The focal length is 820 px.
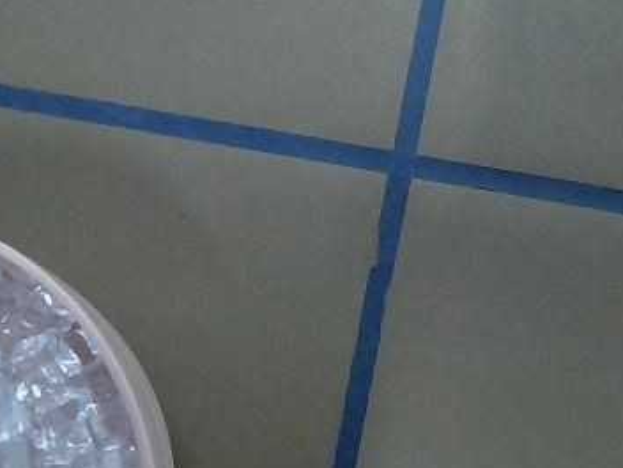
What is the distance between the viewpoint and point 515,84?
0.346 m

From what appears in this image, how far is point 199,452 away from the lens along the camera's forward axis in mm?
353

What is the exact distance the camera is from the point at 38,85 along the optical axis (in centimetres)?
38.3

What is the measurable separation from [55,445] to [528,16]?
255mm

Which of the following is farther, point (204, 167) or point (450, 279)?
point (204, 167)

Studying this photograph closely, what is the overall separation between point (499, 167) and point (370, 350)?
9.5 centimetres

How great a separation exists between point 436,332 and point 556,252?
6.1 centimetres

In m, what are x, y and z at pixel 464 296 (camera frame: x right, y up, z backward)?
(0.065, -0.026, -0.340)

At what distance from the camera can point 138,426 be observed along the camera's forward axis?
10.19 inches

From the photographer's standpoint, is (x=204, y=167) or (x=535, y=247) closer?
(x=535, y=247)

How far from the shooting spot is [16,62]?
386mm

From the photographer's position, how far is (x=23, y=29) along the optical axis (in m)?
0.387

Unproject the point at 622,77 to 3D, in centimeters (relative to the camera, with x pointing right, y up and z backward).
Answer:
(13.2, 6.7, -33.9)

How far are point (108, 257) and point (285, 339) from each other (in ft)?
0.281

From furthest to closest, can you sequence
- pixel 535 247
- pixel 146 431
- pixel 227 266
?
pixel 227 266
pixel 535 247
pixel 146 431

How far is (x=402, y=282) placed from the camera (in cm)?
34.6

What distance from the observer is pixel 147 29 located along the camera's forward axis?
14.86 inches

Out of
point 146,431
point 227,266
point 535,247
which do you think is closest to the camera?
point 146,431

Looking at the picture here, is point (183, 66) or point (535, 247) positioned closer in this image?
point (535, 247)

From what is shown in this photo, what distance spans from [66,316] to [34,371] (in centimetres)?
2.3

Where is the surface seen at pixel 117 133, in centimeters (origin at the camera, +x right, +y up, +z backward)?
(-8.4, 4.3, -37.4)

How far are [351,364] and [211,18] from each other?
0.163 meters

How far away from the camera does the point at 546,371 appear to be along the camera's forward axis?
331 mm
